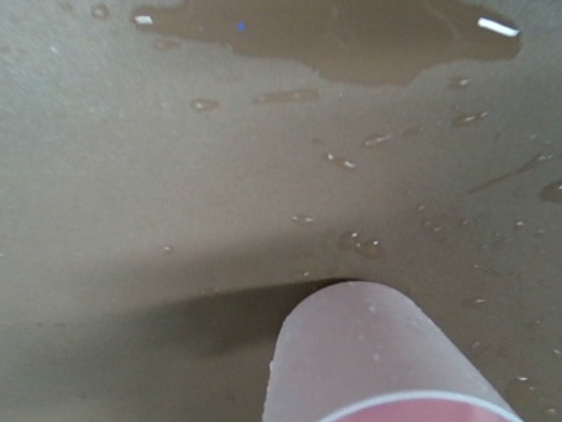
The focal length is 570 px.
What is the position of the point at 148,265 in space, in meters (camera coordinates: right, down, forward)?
(-0.046, 0.019, 0.199)

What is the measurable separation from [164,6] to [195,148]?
43mm

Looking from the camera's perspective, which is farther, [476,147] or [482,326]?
[482,326]

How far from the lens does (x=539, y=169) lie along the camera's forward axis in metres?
0.195

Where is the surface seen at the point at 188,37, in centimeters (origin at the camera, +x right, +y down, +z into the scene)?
(-2.8, -5.2, 17.6)

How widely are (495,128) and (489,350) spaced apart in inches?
3.43

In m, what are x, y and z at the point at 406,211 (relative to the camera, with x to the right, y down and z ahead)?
(0.044, 0.000, 0.197)

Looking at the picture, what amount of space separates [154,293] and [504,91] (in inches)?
5.40

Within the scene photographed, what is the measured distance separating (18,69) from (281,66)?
80mm

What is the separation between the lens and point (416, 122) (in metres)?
0.188

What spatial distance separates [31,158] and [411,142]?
0.407 ft

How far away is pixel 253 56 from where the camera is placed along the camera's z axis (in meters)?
0.179

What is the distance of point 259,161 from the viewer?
0.189 m

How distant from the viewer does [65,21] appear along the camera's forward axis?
173mm

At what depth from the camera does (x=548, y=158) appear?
0.635ft

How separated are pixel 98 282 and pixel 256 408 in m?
0.079

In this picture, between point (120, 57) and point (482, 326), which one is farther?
point (482, 326)

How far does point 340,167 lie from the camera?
0.628 ft

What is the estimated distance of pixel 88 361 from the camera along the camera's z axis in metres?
0.209

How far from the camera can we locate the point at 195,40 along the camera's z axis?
0.177 meters
